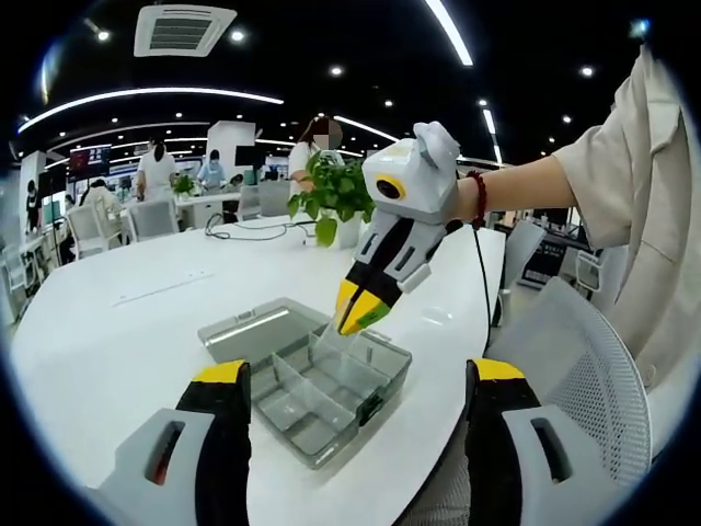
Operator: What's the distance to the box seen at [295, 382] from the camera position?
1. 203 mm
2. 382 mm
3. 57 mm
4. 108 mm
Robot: 1. 203 mm
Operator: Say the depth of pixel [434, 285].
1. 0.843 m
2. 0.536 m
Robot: 2. 0.536 m
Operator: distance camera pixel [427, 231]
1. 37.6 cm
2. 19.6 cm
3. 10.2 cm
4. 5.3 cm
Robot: 2. 19.6 cm
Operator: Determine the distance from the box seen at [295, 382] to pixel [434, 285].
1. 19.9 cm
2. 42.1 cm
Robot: 2. 42.1 cm
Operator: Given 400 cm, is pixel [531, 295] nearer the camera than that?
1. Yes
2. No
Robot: 1. Yes
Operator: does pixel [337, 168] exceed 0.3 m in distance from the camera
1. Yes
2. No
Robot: 1. Yes
